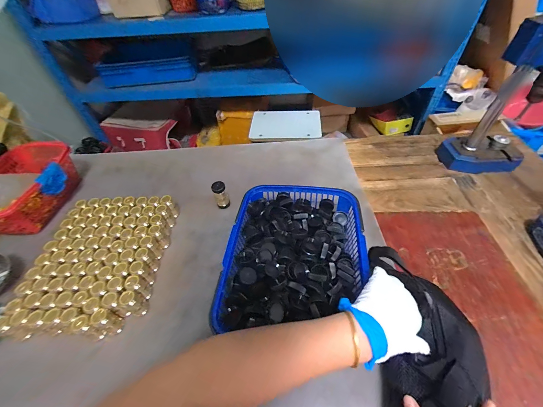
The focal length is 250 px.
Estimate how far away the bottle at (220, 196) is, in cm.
66.1
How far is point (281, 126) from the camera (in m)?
1.192
